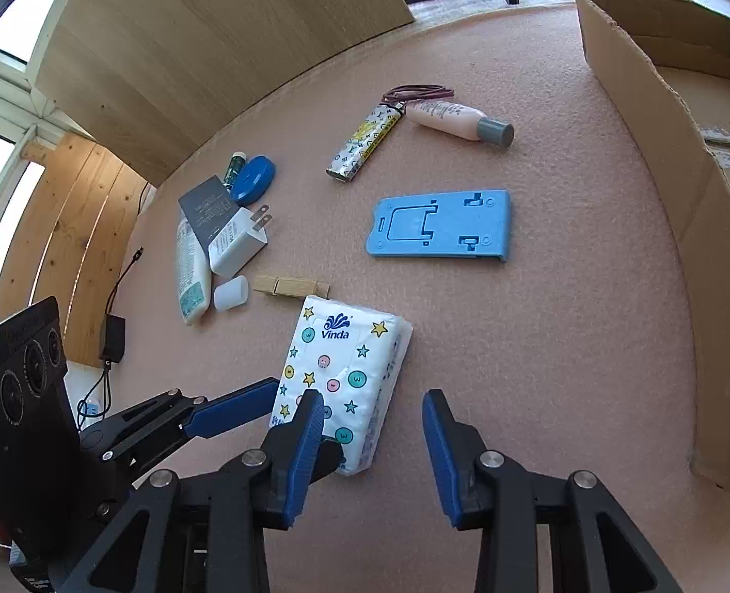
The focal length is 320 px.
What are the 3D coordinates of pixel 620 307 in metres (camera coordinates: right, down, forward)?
(0.109, 0.003, 0.104)

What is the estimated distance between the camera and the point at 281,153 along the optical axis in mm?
274

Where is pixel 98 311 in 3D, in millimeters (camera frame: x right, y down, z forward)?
(-517, 19, 457)

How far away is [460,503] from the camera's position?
0.06 metres

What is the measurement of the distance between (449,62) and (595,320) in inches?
8.79

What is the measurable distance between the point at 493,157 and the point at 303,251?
0.442 ft

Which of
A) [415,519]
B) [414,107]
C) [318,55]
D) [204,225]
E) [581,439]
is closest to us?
[581,439]

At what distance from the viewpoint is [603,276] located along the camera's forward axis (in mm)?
112

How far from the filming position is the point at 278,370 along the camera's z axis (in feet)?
0.63

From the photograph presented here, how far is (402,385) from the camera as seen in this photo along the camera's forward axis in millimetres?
147

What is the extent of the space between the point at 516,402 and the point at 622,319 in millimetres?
60

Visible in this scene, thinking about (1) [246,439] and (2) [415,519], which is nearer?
(2) [415,519]

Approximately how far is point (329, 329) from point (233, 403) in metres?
0.07

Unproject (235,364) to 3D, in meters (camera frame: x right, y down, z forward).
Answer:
(-0.096, 0.049, 0.217)

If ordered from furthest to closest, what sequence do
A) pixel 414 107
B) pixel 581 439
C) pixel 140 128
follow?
pixel 140 128, pixel 414 107, pixel 581 439

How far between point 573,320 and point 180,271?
0.30 m

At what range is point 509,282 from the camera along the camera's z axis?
0.14 meters

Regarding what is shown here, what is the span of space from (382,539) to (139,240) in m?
0.60

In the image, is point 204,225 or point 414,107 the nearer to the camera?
point 414,107

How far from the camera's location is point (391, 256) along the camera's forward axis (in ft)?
0.57

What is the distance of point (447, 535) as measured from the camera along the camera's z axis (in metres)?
0.11

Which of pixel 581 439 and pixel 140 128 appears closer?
pixel 581 439

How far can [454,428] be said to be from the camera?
8.8 centimetres
